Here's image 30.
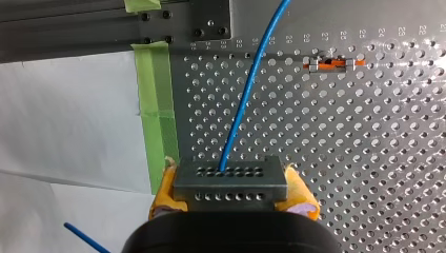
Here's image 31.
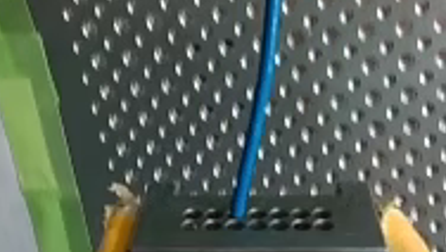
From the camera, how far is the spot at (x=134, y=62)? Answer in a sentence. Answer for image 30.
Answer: The camera is separated from the spot at (x=134, y=62) by 432 millimeters.
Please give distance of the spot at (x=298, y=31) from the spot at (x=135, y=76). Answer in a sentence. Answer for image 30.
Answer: The straight-line distance between the spot at (x=298, y=31) and the spot at (x=135, y=76) is 223 millimeters.
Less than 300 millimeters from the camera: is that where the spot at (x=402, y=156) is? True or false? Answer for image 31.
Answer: False.
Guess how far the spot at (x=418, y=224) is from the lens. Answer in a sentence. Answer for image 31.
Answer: The distance from the camera to the spot at (x=418, y=224) is 445 millimeters.
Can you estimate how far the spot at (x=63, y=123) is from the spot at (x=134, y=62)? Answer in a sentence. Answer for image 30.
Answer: The segment joining the spot at (x=134, y=62) and the spot at (x=63, y=123) has a length of 159 millimeters.
